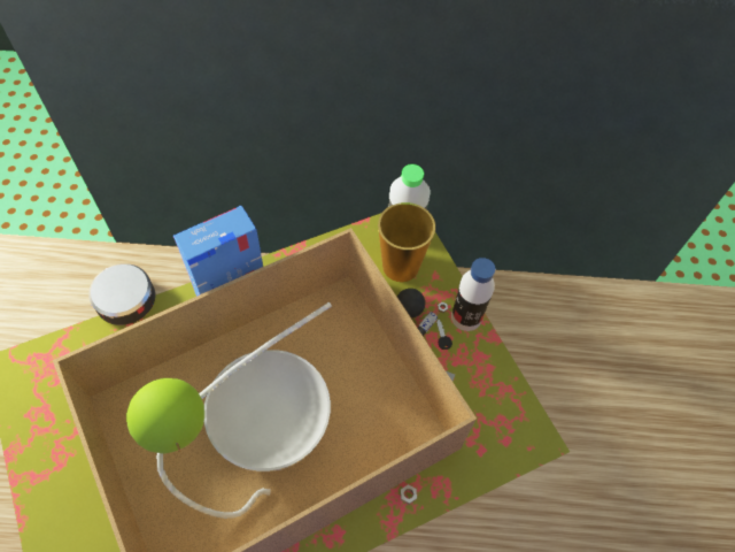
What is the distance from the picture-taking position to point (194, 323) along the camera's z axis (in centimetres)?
88.1

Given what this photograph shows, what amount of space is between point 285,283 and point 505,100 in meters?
0.560

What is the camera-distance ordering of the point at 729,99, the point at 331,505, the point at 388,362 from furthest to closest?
1. the point at 729,99
2. the point at 388,362
3. the point at 331,505

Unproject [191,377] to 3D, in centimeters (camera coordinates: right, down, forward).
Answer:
(-23.8, 13.7, 91.0)

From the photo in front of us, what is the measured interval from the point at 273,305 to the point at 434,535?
0.371m

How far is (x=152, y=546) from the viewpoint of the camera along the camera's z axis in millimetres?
801

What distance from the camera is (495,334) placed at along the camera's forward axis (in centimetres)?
96.1

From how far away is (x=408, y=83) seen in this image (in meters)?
1.183

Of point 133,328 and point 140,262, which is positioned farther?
point 140,262

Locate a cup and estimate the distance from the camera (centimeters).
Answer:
[404, 232], 98.9 centimeters

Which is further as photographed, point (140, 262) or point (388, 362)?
point (140, 262)

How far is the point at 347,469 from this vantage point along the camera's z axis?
85.4cm

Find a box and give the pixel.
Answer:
[219, 250]

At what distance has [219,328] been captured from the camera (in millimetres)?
924

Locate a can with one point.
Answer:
(122,294)

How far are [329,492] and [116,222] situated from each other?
40.94 inches

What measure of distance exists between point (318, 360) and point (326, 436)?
10.7cm

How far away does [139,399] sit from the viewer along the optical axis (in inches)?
28.85

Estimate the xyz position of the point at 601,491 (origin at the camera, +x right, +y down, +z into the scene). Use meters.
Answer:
(0.296, 0.273, 0.854)

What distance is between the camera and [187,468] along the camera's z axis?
84.8cm
